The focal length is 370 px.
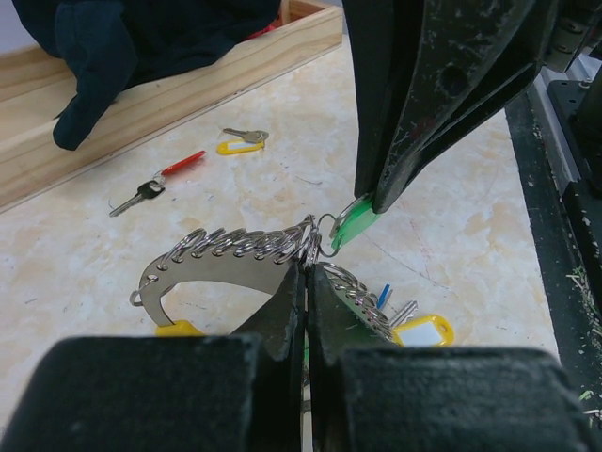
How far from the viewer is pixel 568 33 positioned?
0.324 ft

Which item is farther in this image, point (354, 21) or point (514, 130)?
point (514, 130)

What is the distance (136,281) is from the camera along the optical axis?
0.904 ft

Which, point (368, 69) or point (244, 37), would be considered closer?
point (368, 69)

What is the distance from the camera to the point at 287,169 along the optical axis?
0.36 meters

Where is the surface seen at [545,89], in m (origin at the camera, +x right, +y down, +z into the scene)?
(0.288, -0.164, 0.437)

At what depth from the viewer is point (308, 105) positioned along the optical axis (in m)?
0.44

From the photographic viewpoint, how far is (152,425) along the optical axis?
2.9 centimetres

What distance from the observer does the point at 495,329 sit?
238 millimetres

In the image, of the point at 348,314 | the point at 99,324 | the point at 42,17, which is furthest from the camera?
the point at 42,17

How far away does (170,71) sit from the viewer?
1.273 ft

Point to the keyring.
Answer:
[226, 247]

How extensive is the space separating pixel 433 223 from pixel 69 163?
34.3 centimetres

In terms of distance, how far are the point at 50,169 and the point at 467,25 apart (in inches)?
15.10

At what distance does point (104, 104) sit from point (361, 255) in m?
0.25

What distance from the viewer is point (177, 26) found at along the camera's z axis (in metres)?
0.41

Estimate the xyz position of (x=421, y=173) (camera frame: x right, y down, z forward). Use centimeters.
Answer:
(10.9, -4.9, 34.3)

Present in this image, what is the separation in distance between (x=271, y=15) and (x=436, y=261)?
1.155 feet

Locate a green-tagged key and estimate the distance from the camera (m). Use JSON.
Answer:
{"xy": [350, 225], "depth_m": 0.156}
